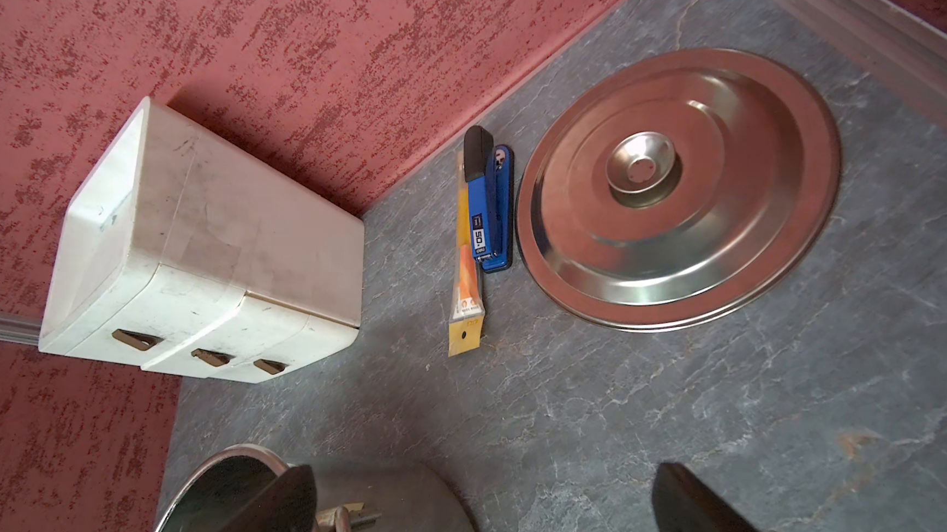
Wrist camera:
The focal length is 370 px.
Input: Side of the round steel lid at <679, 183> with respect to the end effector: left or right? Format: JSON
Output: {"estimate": "right"}
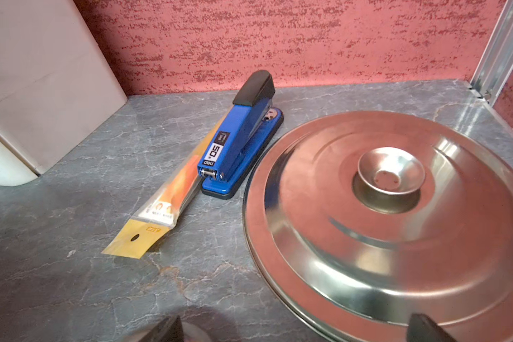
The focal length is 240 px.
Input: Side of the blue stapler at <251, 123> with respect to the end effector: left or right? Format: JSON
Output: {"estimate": "left"}
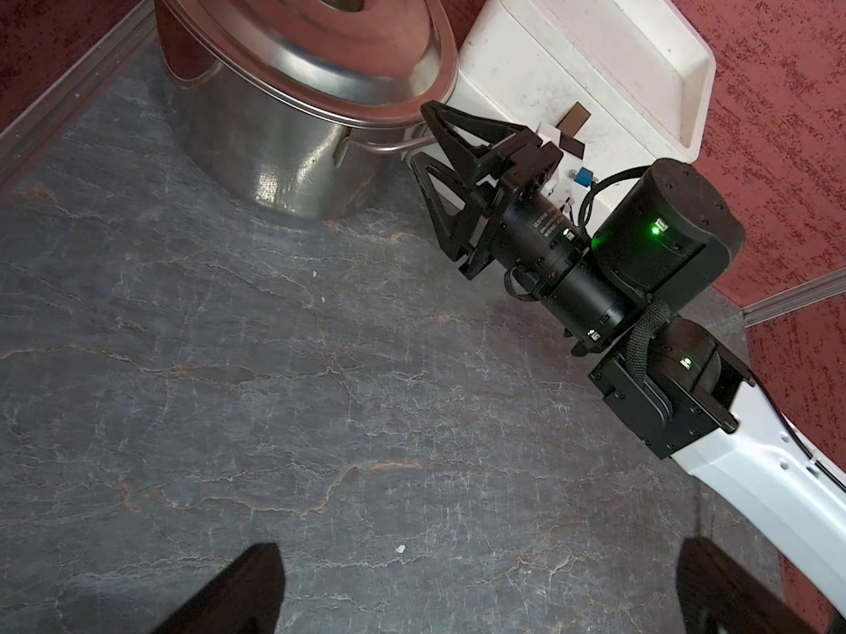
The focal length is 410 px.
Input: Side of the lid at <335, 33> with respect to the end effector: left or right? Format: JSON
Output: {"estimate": "left"}
